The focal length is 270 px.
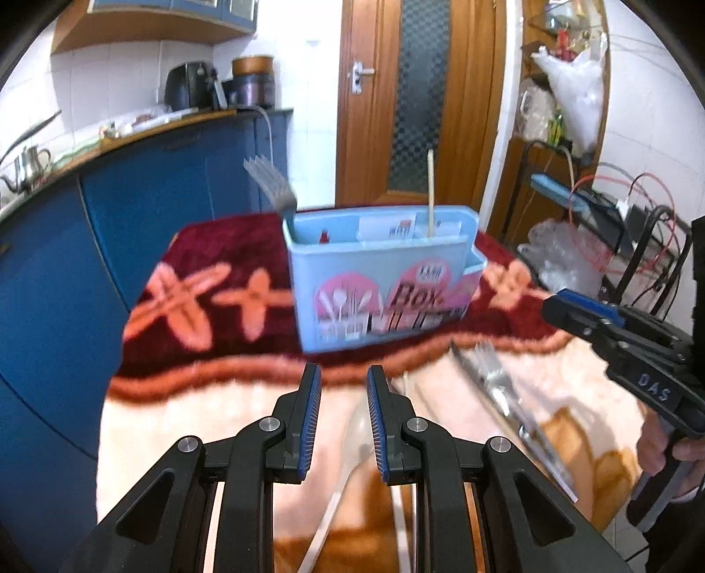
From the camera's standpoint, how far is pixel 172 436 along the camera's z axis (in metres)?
0.165

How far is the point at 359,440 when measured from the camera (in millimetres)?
181

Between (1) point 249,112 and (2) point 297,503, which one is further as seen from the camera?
(1) point 249,112

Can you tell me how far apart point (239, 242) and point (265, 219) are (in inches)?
3.33

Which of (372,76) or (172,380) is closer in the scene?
(172,380)

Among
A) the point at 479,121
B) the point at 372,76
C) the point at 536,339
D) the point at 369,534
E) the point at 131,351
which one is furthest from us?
the point at 479,121

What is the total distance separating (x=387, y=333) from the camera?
0.252 m

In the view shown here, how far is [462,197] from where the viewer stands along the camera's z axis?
138.1cm

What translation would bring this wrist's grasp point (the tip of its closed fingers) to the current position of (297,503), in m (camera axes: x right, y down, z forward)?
(-0.032, 0.099, 0.012)

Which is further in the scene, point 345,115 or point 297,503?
point 345,115

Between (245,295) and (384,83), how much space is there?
132.3cm

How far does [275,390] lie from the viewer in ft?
0.683

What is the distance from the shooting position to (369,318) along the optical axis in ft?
0.765

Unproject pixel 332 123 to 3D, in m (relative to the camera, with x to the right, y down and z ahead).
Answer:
(-0.081, -0.977, 1.263)

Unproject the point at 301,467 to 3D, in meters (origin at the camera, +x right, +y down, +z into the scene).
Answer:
(-0.013, 0.047, 0.066)

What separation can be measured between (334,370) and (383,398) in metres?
0.139

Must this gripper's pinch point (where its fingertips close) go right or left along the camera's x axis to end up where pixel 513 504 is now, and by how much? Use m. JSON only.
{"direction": "right", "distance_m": 0.040}

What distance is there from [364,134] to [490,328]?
1.295 meters

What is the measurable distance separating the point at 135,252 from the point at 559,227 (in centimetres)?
100.4

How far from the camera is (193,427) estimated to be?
0.174m

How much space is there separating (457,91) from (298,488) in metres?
1.590

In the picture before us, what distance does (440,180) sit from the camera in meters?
1.343

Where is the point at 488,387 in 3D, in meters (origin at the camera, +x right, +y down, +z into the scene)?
(0.128, 0.077, 0.214)

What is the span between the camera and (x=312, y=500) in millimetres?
145

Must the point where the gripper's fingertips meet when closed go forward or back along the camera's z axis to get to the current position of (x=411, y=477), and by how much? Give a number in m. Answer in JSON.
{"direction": "back", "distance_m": 0.065}

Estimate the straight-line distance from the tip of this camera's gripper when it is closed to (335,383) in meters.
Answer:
0.093

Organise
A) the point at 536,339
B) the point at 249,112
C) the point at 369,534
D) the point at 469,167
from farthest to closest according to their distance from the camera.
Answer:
the point at 469,167, the point at 249,112, the point at 536,339, the point at 369,534
